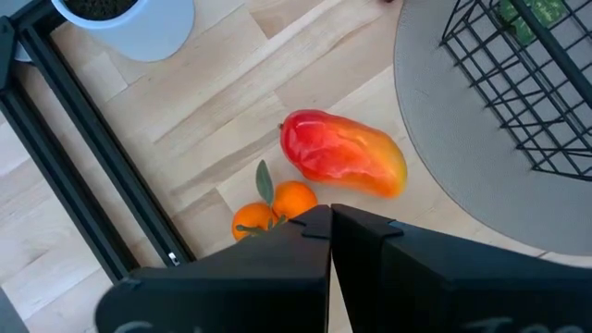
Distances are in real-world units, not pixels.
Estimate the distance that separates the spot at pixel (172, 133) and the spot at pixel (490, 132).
12.8 in.
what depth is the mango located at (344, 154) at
10.0 in.
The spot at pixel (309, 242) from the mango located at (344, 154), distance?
7.8 in.
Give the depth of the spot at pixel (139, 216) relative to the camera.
11.5 in.
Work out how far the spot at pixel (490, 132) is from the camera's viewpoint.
11.8 in.
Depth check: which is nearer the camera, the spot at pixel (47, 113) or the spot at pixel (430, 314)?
The spot at pixel (430, 314).
